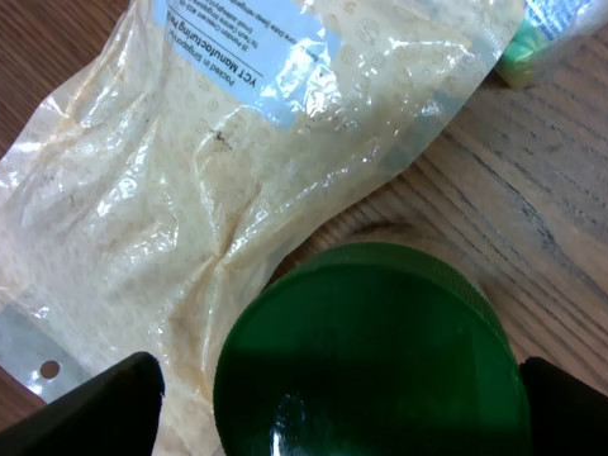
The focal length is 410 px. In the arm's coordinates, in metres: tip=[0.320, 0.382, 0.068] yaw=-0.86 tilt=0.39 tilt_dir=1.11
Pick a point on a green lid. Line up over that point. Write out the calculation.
Green lid: at (366, 369)
Spot straight below the gripper: (346, 377)
Offset right in the picture ≈ 0.007 m
Offset up in the picture ≈ 0.008 m
Picture right, in the arm's axes = (cos(yaw), sin(yaw)) = (cos(-0.86), sin(-0.86)) = (0.652, -0.758)
Picture up, in the arm's axes = (-sin(yaw), cos(yaw)) = (0.758, 0.652)
Move = offset right × picture right + offset up × picture up = 0.007 × (0.652, -0.758) + 0.008 × (0.758, 0.652) = (0.011, 0.000) m
Goal = tip + move = (0.320, 0.382) + (0.011, 0.000) = (0.331, 0.382) m
Length of the move = √(0.011² + 0.000²) = 0.011 m
Lined up to begin with (within 0.02 m)? 0.011 < 0.02, so yes
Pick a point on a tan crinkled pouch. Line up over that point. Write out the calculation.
Tan crinkled pouch: at (251, 108)
Spot straight below the gripper: (346, 377)
Offset right in the picture ≈ -0.036 m
Offset up in the picture ≈ 0.069 m
Picture right, in the arm's axes = (cos(yaw), sin(yaw)) = (cos(-0.86), sin(-0.86)) = (0.652, -0.758)
Picture up, in the arm's axes = (-sin(yaw), cos(yaw)) = (0.758, 0.652)
Move = offset right × picture right + offset up × picture up = -0.036 × (0.652, -0.758) + 0.069 × (0.758, 0.652) = (0.029, 0.072) m
Goal = tip + move = (0.320, 0.382) + (0.029, 0.072) = (0.349, 0.454) m
Length of the move = √(0.029² + 0.072²) = 0.078 m
Lined up to begin with (within 0.02 m)? 0.078 ≥ 0.02, so no
